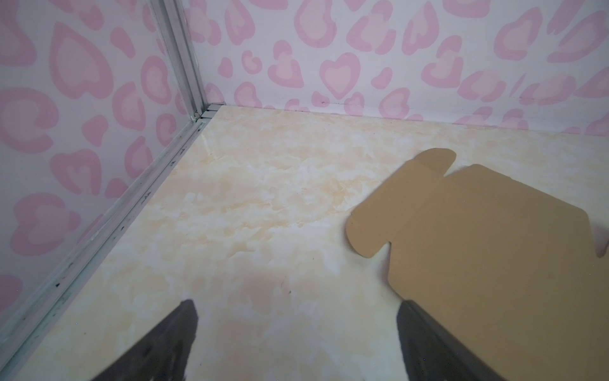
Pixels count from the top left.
Does the cardboard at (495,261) appear on the left or right relative to the tool tip?
right
How far forward along the approach axis does the cardboard sit relative to the gripper's fingertips?
approx. 9.9 centimeters
